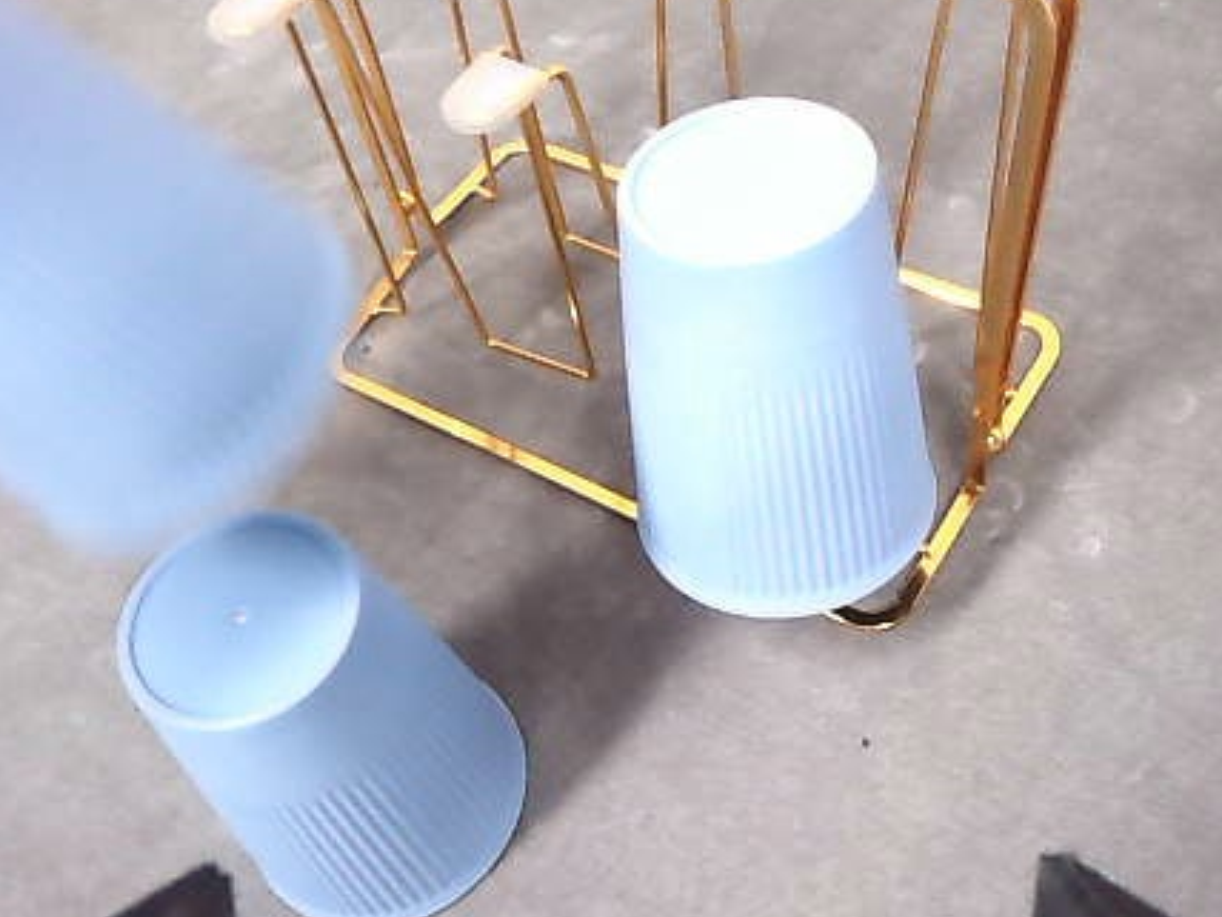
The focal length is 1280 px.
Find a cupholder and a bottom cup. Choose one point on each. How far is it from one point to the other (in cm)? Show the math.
Cupholder: pixel (498, 449), depth ≈ 43.3 cm
Bottom cup: pixel (324, 721), depth ≈ 28.5 cm
Gap across the image ≈ 8.0 cm
Depth gap = 43.3 − 28.5 = 14.8 cm
Distance = √(gap across the image² + depth gap²) = √(8.0² + 14.8²) = 16.8 cm
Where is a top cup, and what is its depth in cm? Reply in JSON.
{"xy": [778, 352], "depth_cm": 27.8}
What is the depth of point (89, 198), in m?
0.196
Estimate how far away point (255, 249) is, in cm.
21.5
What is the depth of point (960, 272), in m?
0.440
